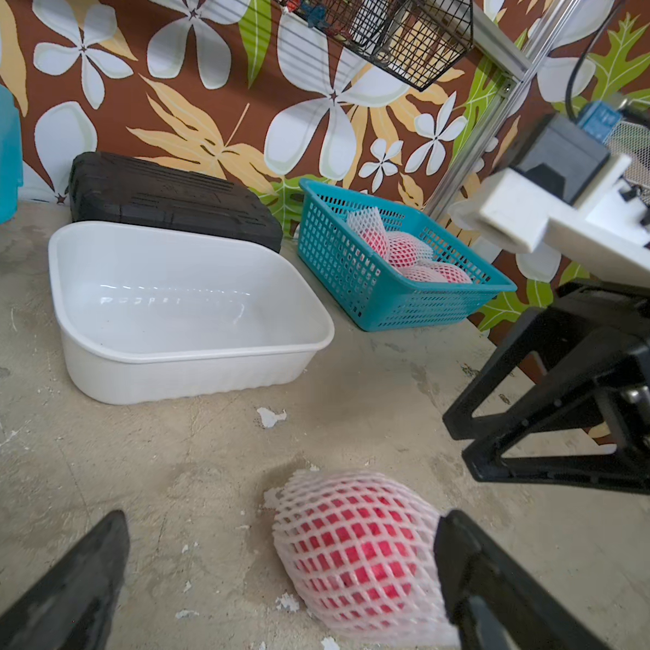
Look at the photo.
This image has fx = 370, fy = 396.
Prompt: To land on the black case at pixel (x=126, y=190), should the white rectangular plastic tub at pixel (x=187, y=313) move up or down on screen?
Response: up

Prompt: For avoiding the black case at pixel (x=126, y=190), which lateral direction is correct for the gripper?
Response: right

Prompt: Looking at the picture, are the fingertips to the right or to the left of the white rectangular plastic tub at pixel (x=187, y=313)?
Response: right

